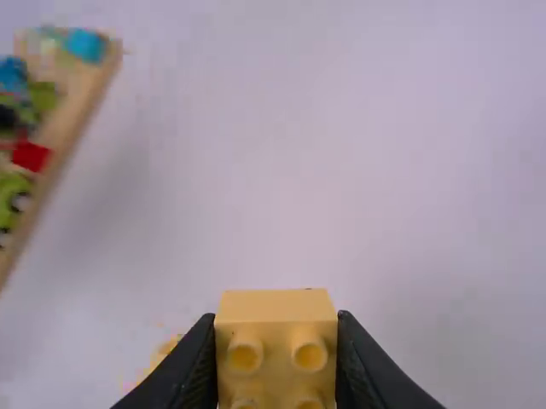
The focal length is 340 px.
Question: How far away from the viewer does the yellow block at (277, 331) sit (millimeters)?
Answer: 84 mm.

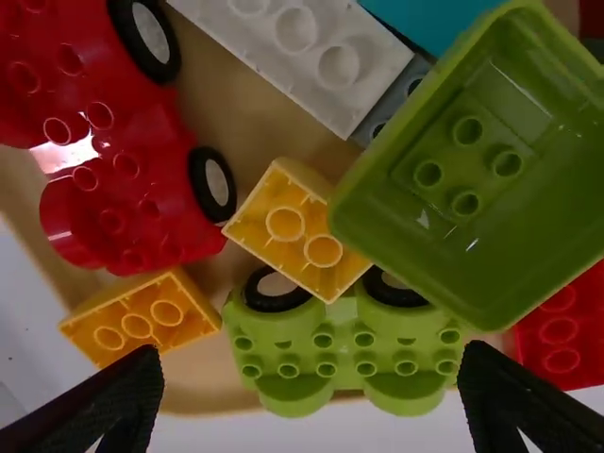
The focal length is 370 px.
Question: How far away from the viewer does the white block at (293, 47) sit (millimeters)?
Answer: 111 mm.

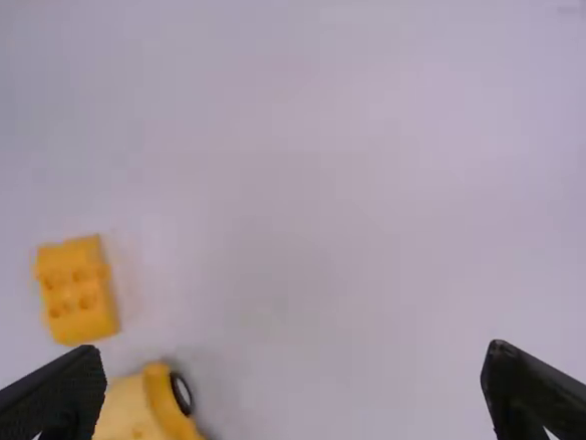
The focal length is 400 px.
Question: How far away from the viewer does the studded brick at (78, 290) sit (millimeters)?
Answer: 217 mm.

